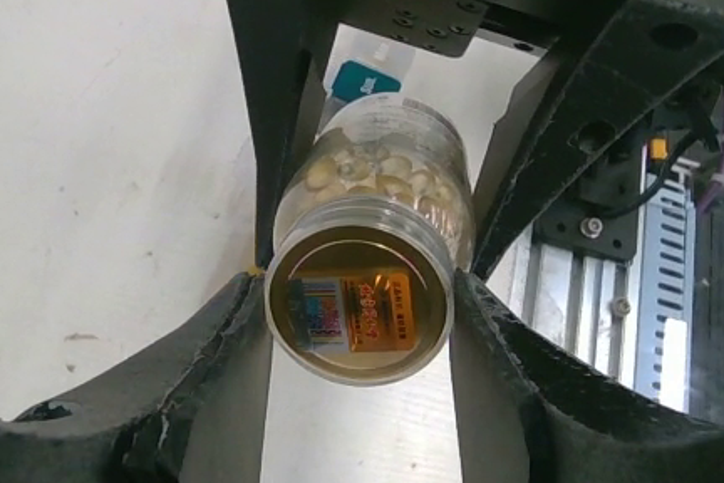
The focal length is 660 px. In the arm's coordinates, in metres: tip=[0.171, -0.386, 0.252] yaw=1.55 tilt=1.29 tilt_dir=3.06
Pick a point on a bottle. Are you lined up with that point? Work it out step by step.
Bottle: at (374, 215)
Going straight down, the gripper lands at: (363, 289)
Offset right in the image ≈ -0.002 m
Offset up in the image ≈ 0.010 m
Image right, in the arm's axes = (cos(yaw), sin(yaw)) = (cos(1.55), sin(1.55)) = (0.021, 1.000)
Image up, in the arm's axes = (-sin(yaw), cos(yaw)) = (-1.000, 0.021)
Move = offset right × image right + offset up × image up = -0.002 × (0.021, 1.000) + 0.010 × (-1.000, 0.021) = (-0.010, -0.002) m
Target = tip + move = (0.171, -0.386) + (-0.010, -0.002) = (0.161, -0.388) m
Distance to move = √((-0.010)² + (-0.002)²) = 0.010 m
Lined up (within 0.02 m)? 0.010 < 0.02, so yes
